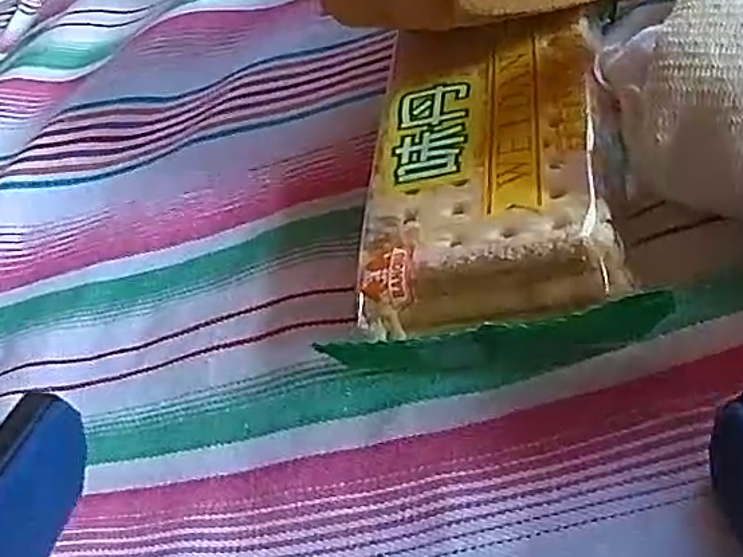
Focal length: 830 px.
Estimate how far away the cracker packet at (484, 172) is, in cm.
16.3
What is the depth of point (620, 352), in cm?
13.5
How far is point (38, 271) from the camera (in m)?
0.212
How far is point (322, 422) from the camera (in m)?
0.145
